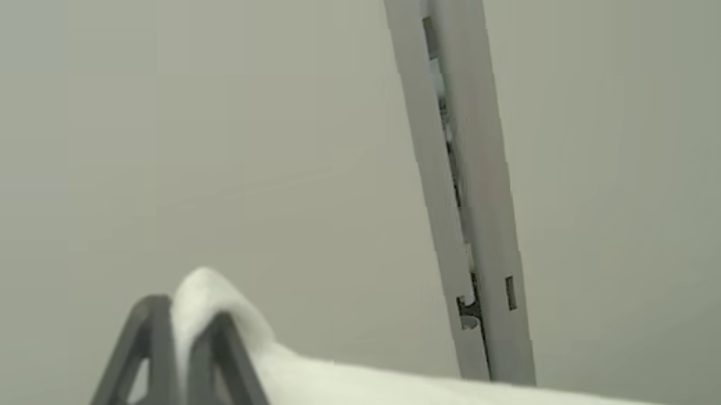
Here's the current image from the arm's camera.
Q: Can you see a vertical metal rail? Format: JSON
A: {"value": true}
